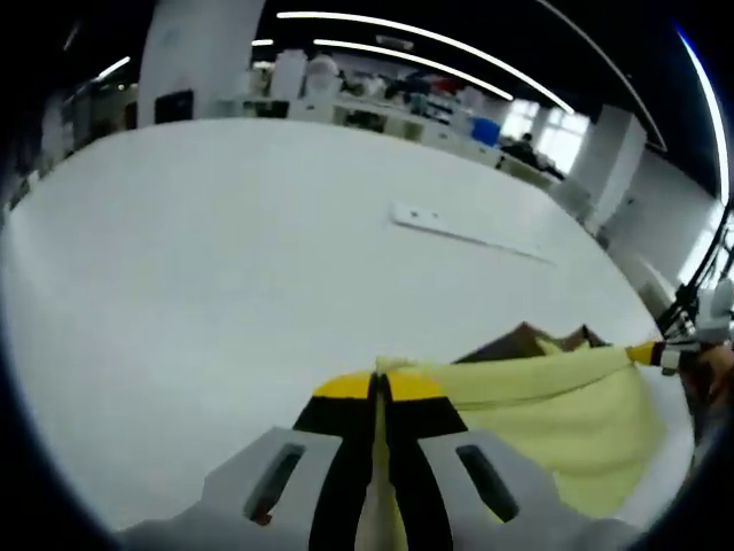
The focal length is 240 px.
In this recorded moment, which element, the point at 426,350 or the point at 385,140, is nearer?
the point at 426,350

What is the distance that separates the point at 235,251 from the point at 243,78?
89.46 inches

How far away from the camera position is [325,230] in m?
0.233

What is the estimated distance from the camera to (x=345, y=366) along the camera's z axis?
0.134 meters

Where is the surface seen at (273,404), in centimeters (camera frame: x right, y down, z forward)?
(-5.4, 7.1, 10.5)

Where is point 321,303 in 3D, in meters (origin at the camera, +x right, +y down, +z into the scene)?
(-0.038, 0.024, 0.165)

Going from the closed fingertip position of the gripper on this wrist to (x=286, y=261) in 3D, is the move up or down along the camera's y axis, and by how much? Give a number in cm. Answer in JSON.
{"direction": "up", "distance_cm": 5.7}

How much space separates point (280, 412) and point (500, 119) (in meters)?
6.902

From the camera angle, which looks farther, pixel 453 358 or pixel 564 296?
pixel 564 296

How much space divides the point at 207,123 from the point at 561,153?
5.703 metres

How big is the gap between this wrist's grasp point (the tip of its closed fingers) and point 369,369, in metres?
0.015

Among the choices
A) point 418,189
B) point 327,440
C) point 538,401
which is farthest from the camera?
point 418,189

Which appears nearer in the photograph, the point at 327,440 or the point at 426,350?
the point at 327,440

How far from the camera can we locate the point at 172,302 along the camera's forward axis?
0.127 m

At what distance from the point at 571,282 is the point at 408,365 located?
32.6 cm

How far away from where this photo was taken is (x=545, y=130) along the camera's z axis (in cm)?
389.4

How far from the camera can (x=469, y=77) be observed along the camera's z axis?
4.285 metres

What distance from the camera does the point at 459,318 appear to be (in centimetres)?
18.3

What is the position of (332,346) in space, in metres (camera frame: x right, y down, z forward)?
(-0.027, 0.047, 0.142)

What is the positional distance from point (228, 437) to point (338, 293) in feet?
0.405

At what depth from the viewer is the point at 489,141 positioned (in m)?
2.019

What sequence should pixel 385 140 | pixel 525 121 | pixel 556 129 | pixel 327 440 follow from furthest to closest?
pixel 525 121
pixel 556 129
pixel 385 140
pixel 327 440

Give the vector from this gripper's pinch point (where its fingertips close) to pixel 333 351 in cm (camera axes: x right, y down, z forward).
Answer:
(-2.3, -0.1, 1.5)

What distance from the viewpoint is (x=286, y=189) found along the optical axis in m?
0.281

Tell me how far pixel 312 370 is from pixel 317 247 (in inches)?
4.49

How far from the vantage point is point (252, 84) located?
4.848ft

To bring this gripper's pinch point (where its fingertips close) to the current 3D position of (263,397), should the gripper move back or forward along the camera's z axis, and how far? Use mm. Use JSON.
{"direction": "back", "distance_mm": 18}
